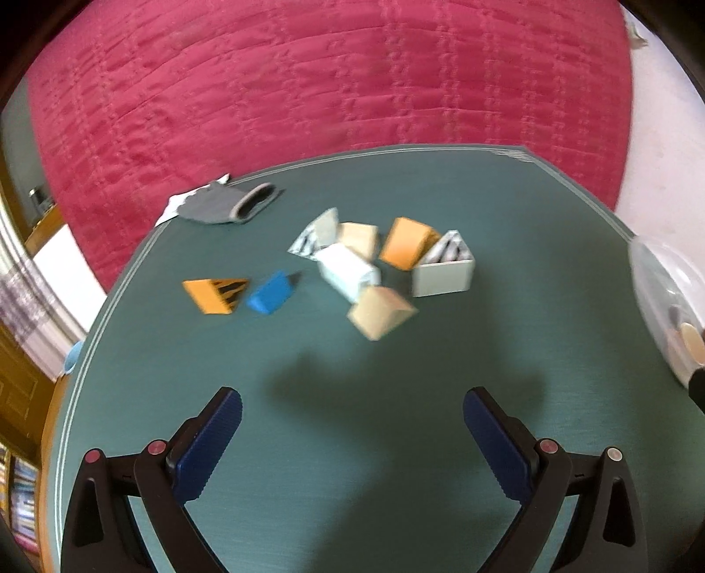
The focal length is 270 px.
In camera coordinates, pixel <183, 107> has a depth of 34 cm.
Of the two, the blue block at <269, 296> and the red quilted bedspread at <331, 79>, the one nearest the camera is the blue block.
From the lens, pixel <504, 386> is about 14 cm away.
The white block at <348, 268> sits 19 cm from the camera.
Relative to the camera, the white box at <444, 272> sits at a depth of 18 cm.
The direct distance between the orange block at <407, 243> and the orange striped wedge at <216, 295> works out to 16 cm.
